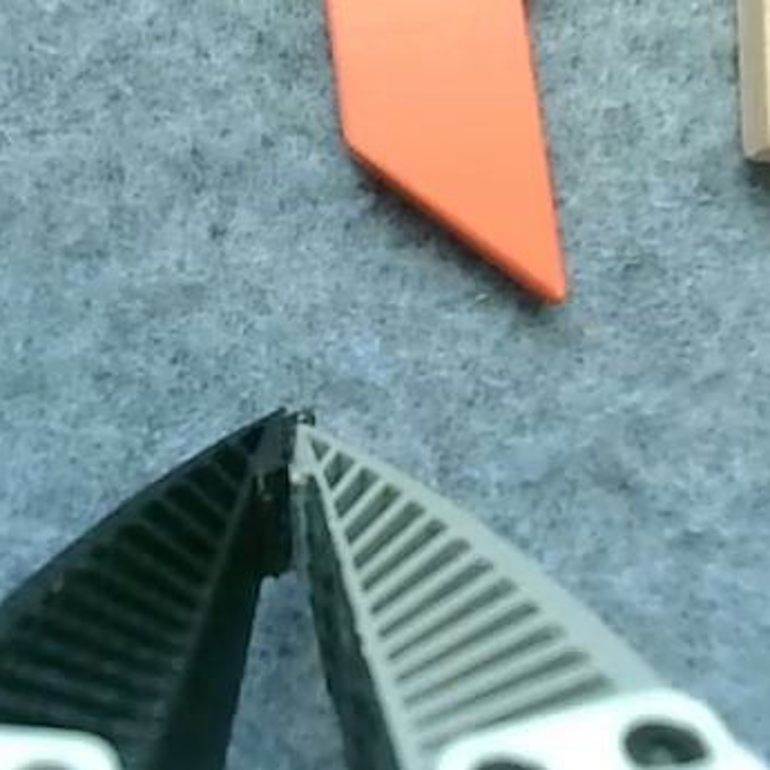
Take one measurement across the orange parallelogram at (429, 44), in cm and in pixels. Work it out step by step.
True span ≈ 2.5 cm
Edges: (334, 58), (528, 30)
Span in pixels = √((528 − 334)² + (58 − 30)²) = 196 px
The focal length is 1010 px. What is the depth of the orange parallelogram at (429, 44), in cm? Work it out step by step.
Distance from the camera = focal length × true span ÷ span in pixels = 1010 × 2.5 ÷ 196 = 12.9 cm
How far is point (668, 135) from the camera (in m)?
0.137
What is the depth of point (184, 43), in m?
0.138
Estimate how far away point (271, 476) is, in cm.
11.6
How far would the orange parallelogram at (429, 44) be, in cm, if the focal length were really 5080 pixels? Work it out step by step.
Distance from the camera = focal length × true span ÷ span in pixels = 5080 × 2.5 ÷ 196 = 64.8 cm
